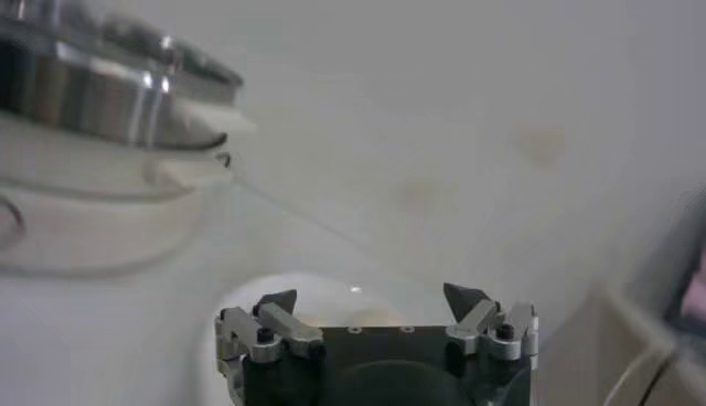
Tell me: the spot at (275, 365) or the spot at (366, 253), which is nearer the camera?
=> spot at (275, 365)
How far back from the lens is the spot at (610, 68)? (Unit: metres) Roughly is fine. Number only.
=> 0.53
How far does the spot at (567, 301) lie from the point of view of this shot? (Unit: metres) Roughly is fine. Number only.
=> 0.59
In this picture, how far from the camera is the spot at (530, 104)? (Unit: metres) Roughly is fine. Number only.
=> 0.57
